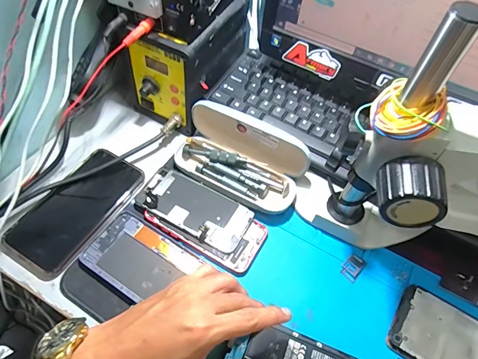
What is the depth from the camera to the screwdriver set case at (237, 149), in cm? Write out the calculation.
Opposite edges: (191, 114), (309, 165)
True span across the line of sight ≈ 15.8 cm
Span in pixels = √((309 - 191)² + (165 - 114)²) = 129 px
Focal length ≈ 360 px
Depth = focal length × true span / span in pixels = 360 × 15.8 / 129 = 44.1 cm
